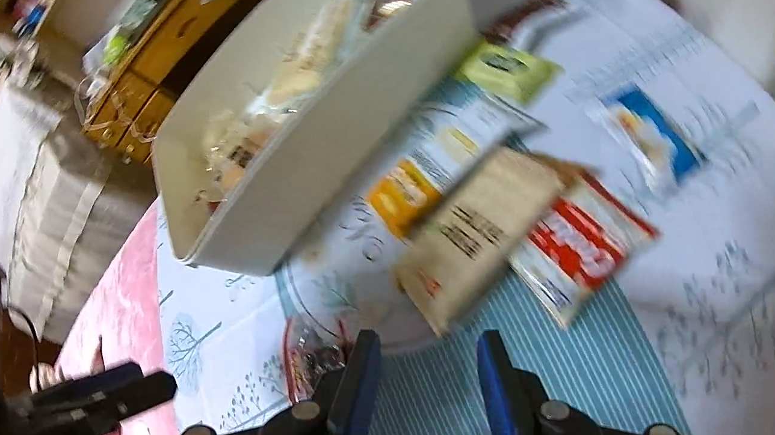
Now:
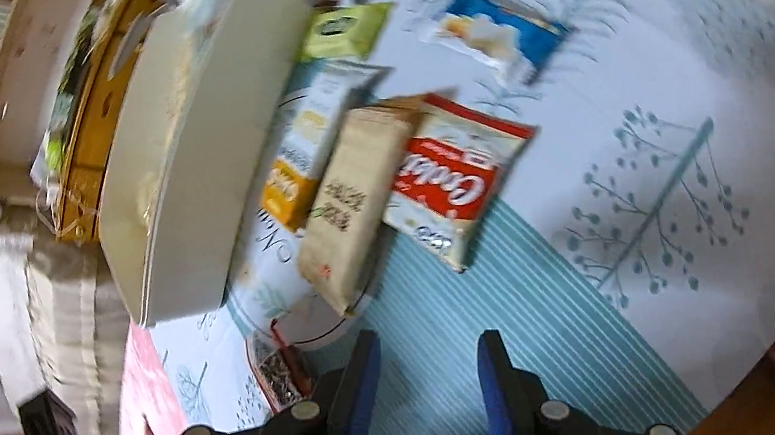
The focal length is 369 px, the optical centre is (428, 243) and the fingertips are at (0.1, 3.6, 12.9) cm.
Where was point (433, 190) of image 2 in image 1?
[567, 251]
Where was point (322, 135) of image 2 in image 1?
[467, 159]
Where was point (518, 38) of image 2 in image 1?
[672, 153]
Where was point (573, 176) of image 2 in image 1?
[676, 282]
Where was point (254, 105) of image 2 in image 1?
[399, 100]
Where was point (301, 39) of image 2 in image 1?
[462, 58]
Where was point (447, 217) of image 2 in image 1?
[574, 280]
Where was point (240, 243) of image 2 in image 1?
[319, 223]
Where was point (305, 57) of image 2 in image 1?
[461, 76]
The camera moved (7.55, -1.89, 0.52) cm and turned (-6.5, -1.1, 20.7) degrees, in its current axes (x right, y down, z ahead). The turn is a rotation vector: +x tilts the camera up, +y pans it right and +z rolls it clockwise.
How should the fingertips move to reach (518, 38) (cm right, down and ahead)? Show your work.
In image 1: (672, 153)
Lens distortion: too large to triangulate
Estimated depth ≈ 17.1 cm
Right of the camera ≈ 4.8 cm
Down from the camera ≈ -11.0 cm
Offset = (right, down, depth) − fingertips = (4.8, -11.0, 17.1) − (0.1, 3.6, 12.9) = (4.7, -14.6, 4.2) cm
Between the fingers? no
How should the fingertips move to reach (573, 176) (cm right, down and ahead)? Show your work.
In image 1: (676, 282)
Lens distortion: too large to triangulate
Estimated depth ≈ 17.9 cm
Right of the camera ≈ 7.5 cm
Down from the camera ≈ -3.5 cm
Offset = (right, down, depth) − fingertips = (7.5, -3.5, 17.9) − (0.1, 3.6, 12.9) = (7.4, -7.1, 5.0) cm
Between the fingers? no
